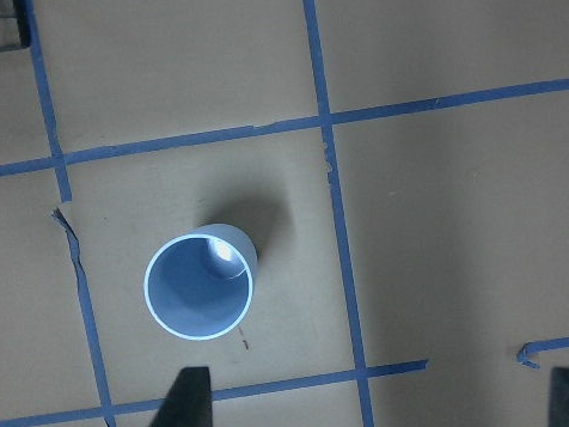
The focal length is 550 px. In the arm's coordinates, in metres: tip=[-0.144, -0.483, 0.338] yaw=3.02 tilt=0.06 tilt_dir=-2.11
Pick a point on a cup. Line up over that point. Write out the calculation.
Cup: pixel (201, 274)
Going straight down, the gripper lands at: (341, 221)
Offset right in the picture ≈ -0.128 m
Offset up in the picture ≈ -0.045 m
Picture right, in the arm's axes = (cos(yaw), sin(yaw)) = (cos(3.02), sin(3.02)) = (-0.993, 0.121)
Picture up, in the arm's axes = (-sin(yaw), cos(yaw)) = (-0.121, -0.993)
Move = offset right × picture right + offset up × picture up = -0.128 × (-0.993, 0.121) + (-0.045) × (-0.121, -0.993) = (0.133, 0.029) m
Target = tip + move = (-0.144, -0.483) + (0.133, 0.029) = (-0.011, -0.454) m
Length of the move = √(0.133² + 0.029²) = 0.136 m
Lined up to begin with (within 0.02 m)? 0.136 ≥ 0.02, so no
